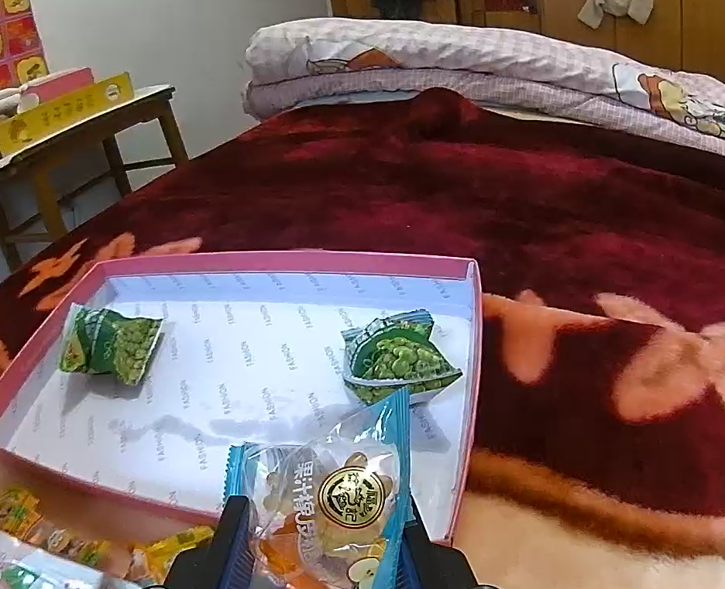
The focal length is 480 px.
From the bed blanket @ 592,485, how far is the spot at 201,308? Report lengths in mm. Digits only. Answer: 264
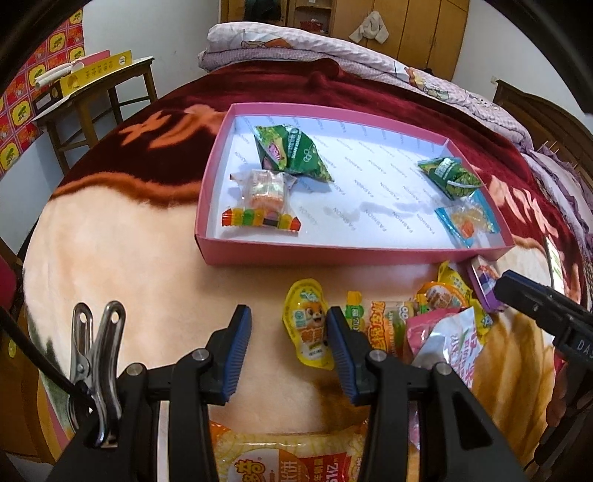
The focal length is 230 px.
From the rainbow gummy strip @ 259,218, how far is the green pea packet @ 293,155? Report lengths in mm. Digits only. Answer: 58
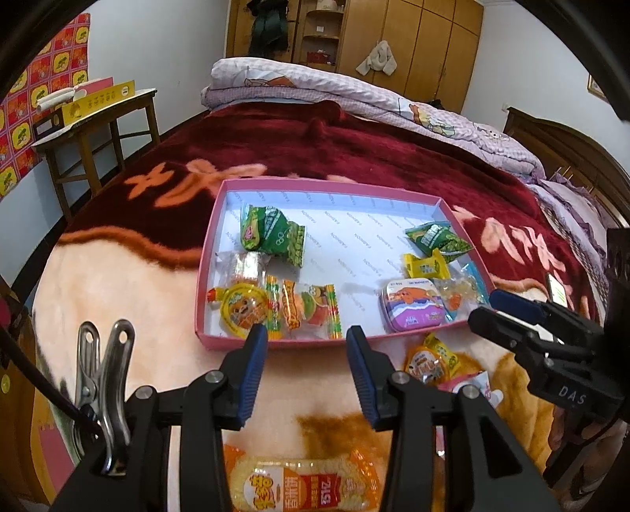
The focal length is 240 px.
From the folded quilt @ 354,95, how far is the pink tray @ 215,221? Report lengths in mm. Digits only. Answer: 930
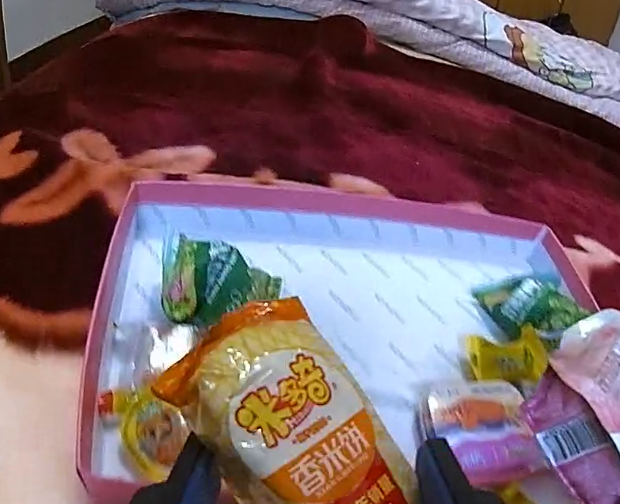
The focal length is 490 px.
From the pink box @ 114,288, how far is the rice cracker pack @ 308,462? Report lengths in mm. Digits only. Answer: 158
